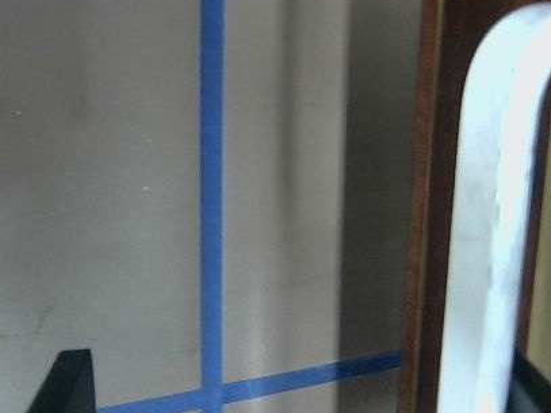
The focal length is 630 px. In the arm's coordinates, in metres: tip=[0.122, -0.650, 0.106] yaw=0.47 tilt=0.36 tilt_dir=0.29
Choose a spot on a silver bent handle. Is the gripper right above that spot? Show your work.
Silver bent handle: at (517, 57)
Going straight down, the gripper lands at: (171, 231)
Offset right in the image: about 0.036 m
Offset up in the image: about 0.077 m
Image right, in the arm's axes = (cos(yaw), sin(yaw)) = (cos(0.47), sin(0.47)) = (0.892, 0.453)
Image up, in the arm's axes = (-sin(yaw), cos(yaw)) = (-0.453, 0.892)
Move = offset right * image right + offset up * image up = 0.036 * (0.892, 0.453) + 0.077 * (-0.453, 0.892) = (-0.003, 0.085) m
Target = tip + move = (0.122, -0.650) + (-0.003, 0.085) = (0.119, -0.565) m
Length of the move = sqrt((-0.003)^2 + 0.085^2) = 0.085 m
Lined up (within 0.02 m)? 0.085 >= 0.02, so no
